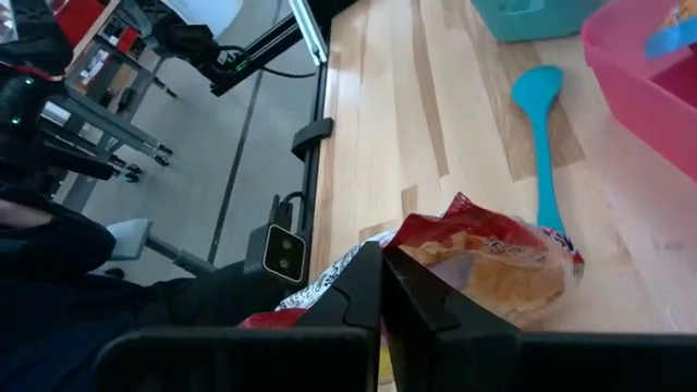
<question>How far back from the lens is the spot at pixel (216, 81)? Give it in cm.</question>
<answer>67.1 centimeters</answer>
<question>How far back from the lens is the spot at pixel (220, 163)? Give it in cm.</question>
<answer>261.4 centimeters</answer>
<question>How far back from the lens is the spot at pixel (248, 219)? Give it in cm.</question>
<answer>204.1 centimeters</answer>
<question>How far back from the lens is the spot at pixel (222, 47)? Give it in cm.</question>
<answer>65.8 centimeters</answer>
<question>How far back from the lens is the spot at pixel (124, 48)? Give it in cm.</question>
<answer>374.4 centimeters</answer>
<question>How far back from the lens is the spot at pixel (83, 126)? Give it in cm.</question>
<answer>313.0 centimeters</answer>
